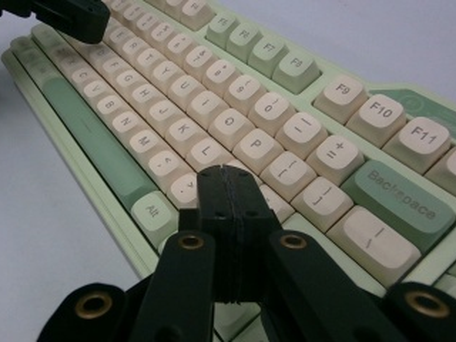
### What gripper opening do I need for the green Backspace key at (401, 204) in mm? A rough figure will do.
About 18 mm

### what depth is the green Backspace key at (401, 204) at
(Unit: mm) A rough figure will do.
About 111 mm

